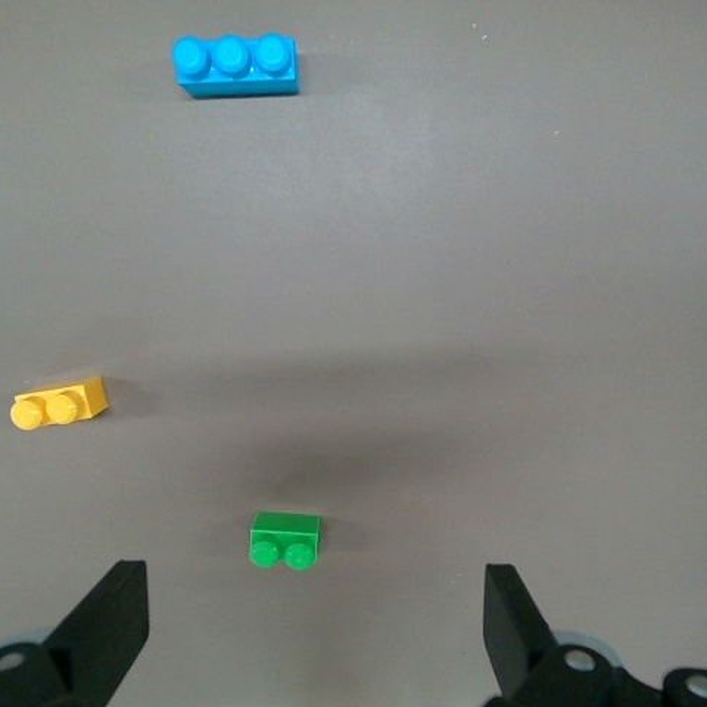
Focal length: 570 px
Q: To slide the green brick at column 280, row 536 away from the yellow block at column 77, row 401, which way do I push it, right or left, from the camera's view?
A: Right.
Q: Reading the photo row by row from the bottom, which of the yellow block at column 77, row 401 or the green brick at column 280, row 536 would you reach first?
A: The green brick.
Q: If the gripper swept sideways toward the blue brick at column 230, row 65, which of its sides, left or right, would the gripper reach last, as seen from the camera?
A: Left.
Q: For someone standing opposite the camera and facing it, is the yellow block at column 77, row 401 to their left or right of the green brick at column 280, row 536?
A: Right.
Q: To slide the blue brick at column 230, row 65 away from the centre of the photo, which side of it should you push on, left or right?
A: Right.
